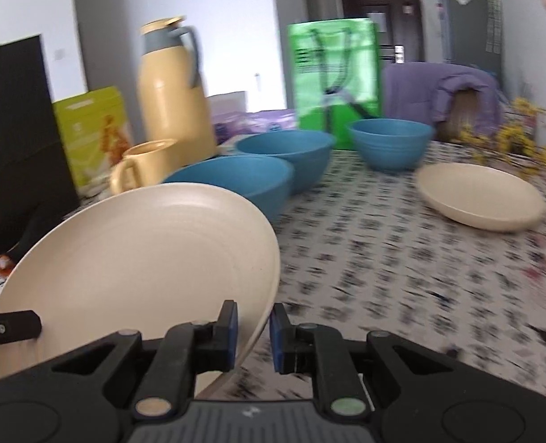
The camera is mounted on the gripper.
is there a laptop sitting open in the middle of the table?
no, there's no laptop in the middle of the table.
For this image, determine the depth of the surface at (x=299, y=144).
Around 53.9 cm
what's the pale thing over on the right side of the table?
it's a shallow cream-coloured dish, like a plate or bowl.
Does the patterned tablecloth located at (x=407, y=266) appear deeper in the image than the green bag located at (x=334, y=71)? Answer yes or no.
No
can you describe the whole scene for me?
a table with a patterned cloth holds several blue bowls, a pale dish, a mug and a tall tan jug. a big cream dish is up close on the left, with black gripper parts along the bottom edge. in the background there's a bright green bag-like item and some purple fabric draped over a chair.
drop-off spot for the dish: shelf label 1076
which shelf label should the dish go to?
the dish should go to shelf label 1076.
